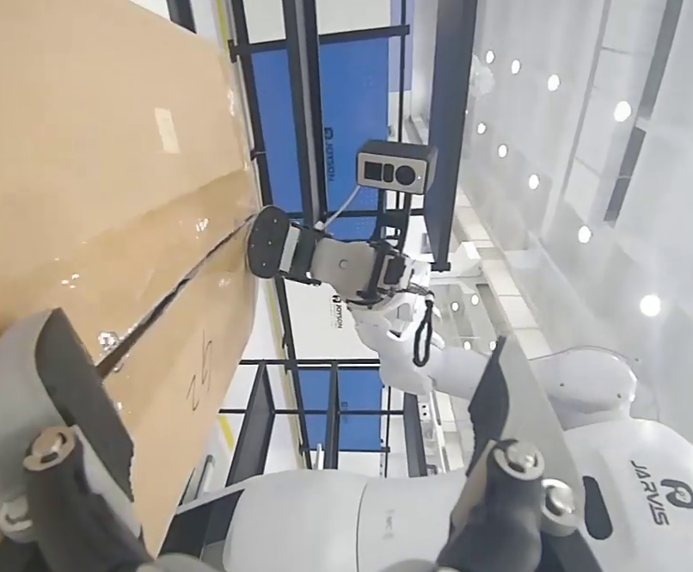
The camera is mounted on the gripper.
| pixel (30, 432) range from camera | 2.7 in |
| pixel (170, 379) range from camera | 7.1 in |
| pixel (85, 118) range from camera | 4.8 in |
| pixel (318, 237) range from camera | 14.5 in |
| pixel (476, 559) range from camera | 2.4 in |
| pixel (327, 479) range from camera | 23.1 in |
